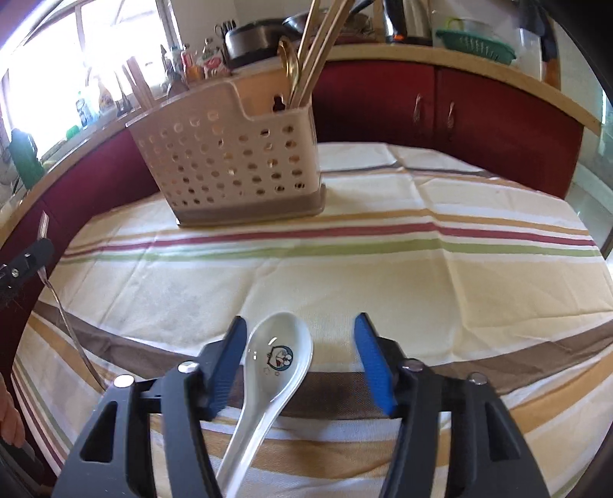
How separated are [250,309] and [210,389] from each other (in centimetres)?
10.1

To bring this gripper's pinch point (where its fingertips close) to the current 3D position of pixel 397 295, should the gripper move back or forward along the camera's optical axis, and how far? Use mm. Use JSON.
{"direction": "forward", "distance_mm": 23}

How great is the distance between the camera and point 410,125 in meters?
0.439

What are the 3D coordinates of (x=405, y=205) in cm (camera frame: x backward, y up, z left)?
(-21.1, 5.6, -10.5)

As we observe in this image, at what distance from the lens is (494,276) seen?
14.2 centimetres

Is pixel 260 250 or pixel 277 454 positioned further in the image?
pixel 260 250

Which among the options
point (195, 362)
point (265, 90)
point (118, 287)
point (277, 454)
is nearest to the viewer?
point (195, 362)

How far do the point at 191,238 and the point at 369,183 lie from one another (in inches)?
8.28

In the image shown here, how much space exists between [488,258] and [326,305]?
15.0cm

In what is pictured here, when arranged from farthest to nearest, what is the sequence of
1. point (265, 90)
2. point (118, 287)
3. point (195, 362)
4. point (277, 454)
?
1. point (118, 287)
2. point (265, 90)
3. point (277, 454)
4. point (195, 362)

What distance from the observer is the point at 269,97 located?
186mm

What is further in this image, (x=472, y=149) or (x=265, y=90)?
(x=472, y=149)

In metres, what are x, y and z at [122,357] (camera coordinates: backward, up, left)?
(-0.151, -0.084, 0.156)

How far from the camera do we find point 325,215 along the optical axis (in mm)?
224

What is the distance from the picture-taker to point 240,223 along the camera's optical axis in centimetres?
23.9

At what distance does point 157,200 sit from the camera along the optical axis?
33.9cm

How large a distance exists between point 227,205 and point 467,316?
0.232m

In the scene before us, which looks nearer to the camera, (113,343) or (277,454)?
(277,454)

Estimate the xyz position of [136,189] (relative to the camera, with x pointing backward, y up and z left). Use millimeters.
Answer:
(-592, 233, 520)

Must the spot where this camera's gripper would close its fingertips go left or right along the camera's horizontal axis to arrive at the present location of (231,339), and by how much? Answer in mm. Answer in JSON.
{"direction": "left", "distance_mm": 31}

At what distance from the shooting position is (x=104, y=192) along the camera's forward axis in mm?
508

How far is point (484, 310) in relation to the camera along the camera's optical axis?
0.127 meters

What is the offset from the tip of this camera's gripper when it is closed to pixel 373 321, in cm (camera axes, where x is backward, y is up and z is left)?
(-1.5, -0.2, -4.7)

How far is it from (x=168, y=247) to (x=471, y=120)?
0.604 metres

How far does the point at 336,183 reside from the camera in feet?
0.854

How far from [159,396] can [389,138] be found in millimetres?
633

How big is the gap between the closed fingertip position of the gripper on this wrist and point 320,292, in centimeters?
4.2
